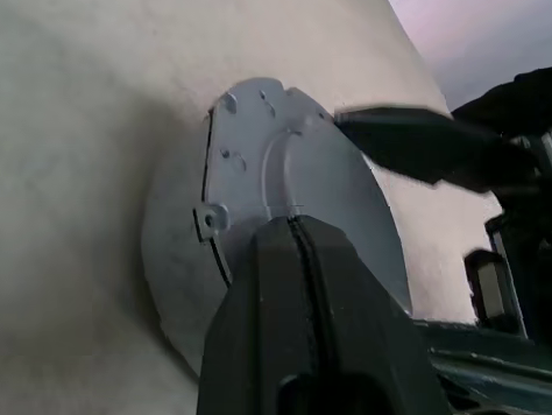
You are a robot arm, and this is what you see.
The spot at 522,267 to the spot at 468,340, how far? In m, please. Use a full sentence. The straight-line distance between the spot at 522,267 and the spot at 468,340 is 0.051m.
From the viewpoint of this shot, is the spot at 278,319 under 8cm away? yes
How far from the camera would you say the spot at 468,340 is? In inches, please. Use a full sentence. Looking through the camera, the spot at 468,340 is about 4.3in away.
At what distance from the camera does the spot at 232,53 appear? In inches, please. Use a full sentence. The range from the camera to the spot at 232,53 is 8.3in.
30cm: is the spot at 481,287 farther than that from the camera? no
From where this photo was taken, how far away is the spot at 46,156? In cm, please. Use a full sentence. The spot at 46,156 appears at a camera distance of 11.6cm.
